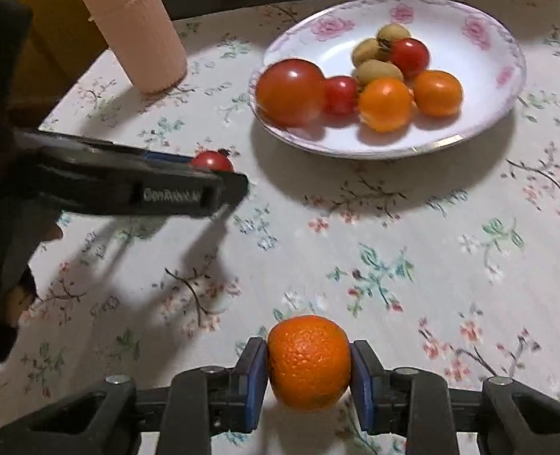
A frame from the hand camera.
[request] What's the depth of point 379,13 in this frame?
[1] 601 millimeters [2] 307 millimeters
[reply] 2
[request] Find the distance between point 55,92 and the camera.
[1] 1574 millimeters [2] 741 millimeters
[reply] 2
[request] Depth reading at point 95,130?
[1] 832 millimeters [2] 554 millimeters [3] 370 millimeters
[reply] 3
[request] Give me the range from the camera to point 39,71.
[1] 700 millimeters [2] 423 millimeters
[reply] 1
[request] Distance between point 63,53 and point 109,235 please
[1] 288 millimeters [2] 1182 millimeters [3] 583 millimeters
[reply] 3
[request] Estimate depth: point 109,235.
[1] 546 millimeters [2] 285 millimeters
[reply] 2
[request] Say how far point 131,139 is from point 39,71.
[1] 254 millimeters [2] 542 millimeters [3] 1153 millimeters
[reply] 2
